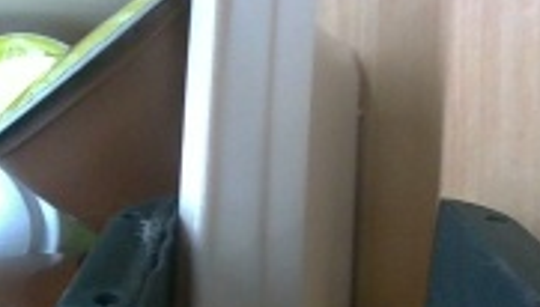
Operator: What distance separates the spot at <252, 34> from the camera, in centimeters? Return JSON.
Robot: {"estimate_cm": 9.0}
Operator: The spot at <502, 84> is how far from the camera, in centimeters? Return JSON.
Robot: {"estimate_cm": 12.2}
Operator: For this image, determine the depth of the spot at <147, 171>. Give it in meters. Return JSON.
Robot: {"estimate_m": 0.100}
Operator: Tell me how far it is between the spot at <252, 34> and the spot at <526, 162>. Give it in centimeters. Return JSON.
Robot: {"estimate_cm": 5.6}
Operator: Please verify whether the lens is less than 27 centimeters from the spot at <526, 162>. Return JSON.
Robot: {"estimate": true}
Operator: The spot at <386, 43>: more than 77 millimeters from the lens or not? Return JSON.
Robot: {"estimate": true}
